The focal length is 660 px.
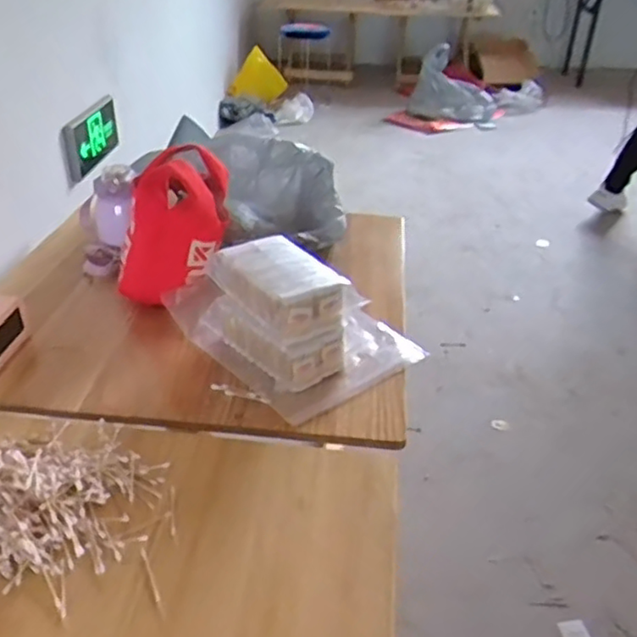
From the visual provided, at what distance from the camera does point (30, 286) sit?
1229 mm

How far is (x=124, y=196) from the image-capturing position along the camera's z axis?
1.311 meters

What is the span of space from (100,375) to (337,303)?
39.5 cm

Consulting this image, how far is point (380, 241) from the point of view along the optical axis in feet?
5.375

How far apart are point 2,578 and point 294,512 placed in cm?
33.2

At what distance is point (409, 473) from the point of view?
163.7cm

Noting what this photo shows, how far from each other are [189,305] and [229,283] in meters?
0.169

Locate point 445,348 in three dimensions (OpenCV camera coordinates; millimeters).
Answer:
(406, 96, 2109)

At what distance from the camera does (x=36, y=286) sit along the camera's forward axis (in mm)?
1230

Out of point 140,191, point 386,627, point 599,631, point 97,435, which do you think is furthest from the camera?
point 599,631

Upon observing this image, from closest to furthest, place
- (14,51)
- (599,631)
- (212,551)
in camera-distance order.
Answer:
(212,551) < (599,631) < (14,51)

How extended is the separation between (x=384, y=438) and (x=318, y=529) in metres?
0.198

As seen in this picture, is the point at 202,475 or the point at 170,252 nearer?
the point at 202,475

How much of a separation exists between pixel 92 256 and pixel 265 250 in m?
0.482

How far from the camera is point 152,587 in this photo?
0.728 m

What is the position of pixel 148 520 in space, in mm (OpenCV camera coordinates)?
(-203, 242, 787)

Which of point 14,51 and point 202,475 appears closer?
point 202,475

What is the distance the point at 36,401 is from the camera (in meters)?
1.018

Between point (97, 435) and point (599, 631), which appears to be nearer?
point (97, 435)

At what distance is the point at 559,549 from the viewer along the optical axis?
5.146 ft

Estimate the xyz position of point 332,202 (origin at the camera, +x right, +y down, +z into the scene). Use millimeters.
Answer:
(31, -256, 1456)

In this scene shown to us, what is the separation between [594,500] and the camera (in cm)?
174.8

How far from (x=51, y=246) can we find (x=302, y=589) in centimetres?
91.6
